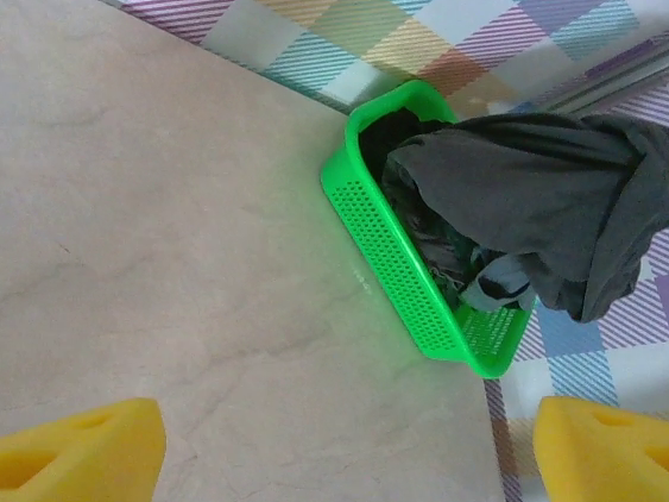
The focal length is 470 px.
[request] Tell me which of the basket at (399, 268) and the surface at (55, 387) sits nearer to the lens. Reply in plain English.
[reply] Of the basket at (399, 268) and the surface at (55, 387), the lower depth value goes to the surface at (55, 387).
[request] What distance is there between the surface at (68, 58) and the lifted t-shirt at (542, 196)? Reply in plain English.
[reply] Taking depth into account, the surface at (68, 58) and the lifted t-shirt at (542, 196) are 447 mm apart.
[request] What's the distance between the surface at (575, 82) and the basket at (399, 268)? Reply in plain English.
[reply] A string stretched from the surface at (575, 82) to the basket at (399, 268) would measure 432 mm.
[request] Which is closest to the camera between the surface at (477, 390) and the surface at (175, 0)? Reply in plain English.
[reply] Weighing the surface at (477, 390) against the surface at (175, 0) for camera distance, the nearer is the surface at (175, 0).
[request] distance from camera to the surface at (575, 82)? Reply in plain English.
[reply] The range from the camera to the surface at (575, 82) is 701 mm.
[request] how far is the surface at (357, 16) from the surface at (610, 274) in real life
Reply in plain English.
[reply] From the surface at (610, 274) to the surface at (357, 16) it is 381 mm.
